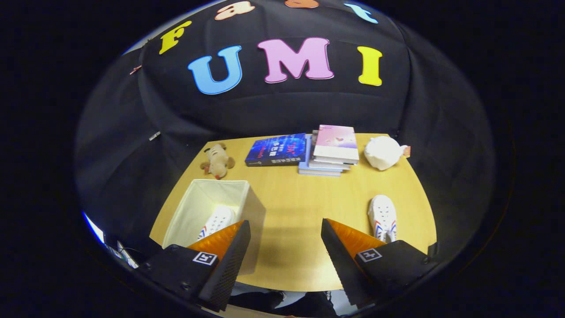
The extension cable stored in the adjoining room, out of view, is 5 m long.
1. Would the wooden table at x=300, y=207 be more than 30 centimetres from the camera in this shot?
Yes
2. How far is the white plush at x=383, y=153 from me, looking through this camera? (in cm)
About 45.5 centimetres
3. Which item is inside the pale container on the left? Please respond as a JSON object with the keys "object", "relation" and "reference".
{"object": "white shoe", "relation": "in", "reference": "pale container"}
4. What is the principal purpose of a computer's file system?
A file system organises how data is stored on and retrieved from a storage device.
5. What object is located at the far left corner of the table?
A brown plush toy
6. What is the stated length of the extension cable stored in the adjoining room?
The extension cable is 5 m long.
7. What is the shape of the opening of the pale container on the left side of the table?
Roughly rectangular
